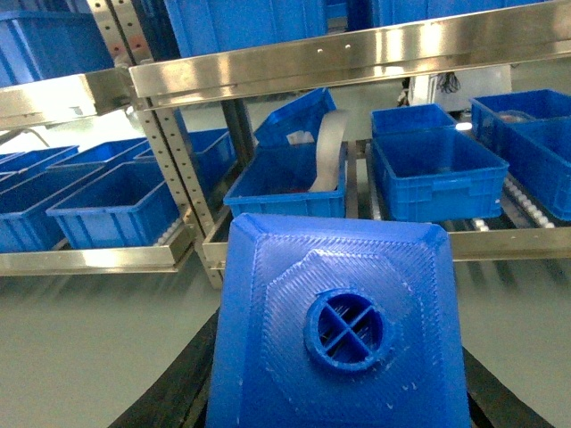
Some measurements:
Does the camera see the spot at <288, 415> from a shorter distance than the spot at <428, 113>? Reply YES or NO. YES
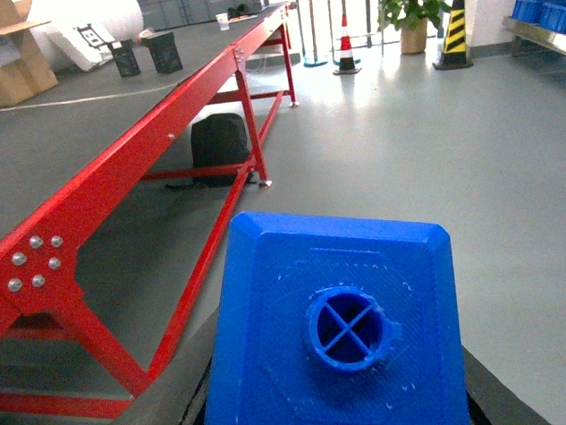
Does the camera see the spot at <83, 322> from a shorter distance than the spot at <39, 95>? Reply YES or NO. YES
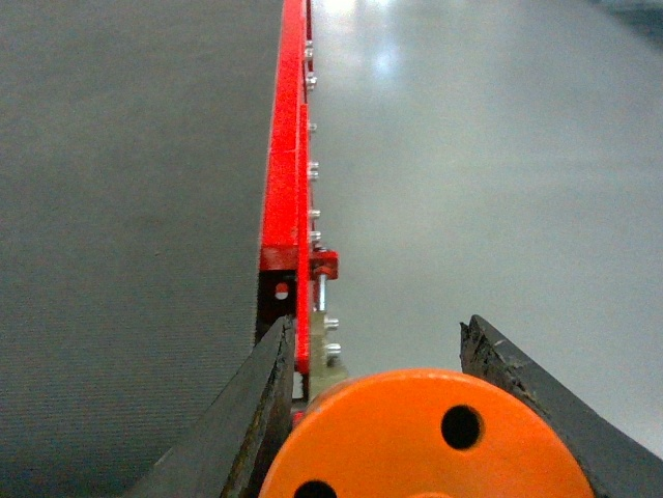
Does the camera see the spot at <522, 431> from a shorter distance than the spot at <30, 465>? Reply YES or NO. YES
